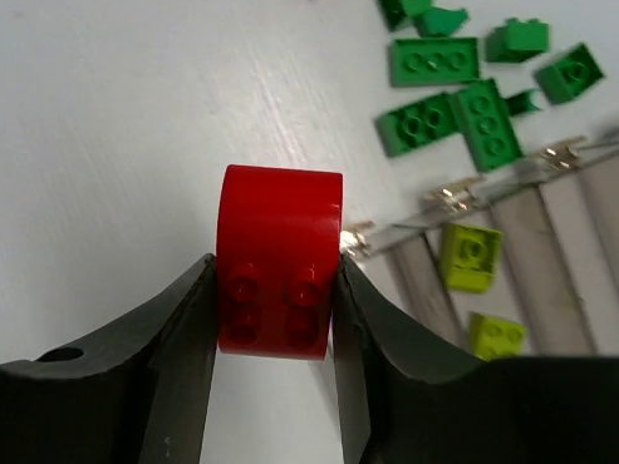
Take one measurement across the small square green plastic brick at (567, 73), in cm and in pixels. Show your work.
Real size: about 3.0 cm
Edge pixels: (559, 60), (581, 94)
Apparent size = sqrt((581 - 559)^2 + (94 - 60)^2) = 40 px
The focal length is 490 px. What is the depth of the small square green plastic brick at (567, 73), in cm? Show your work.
Distance = focal length * real size / apparent size = 490 * 3.0 / 40 = 36.8 cm
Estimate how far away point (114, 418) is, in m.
0.060
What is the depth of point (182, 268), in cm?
33.2
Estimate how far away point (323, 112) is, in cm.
34.7
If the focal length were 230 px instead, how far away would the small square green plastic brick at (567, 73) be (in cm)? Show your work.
Distance = focal length * real size / apparent size = 230 * 3.0 / 40 = 17.2 cm
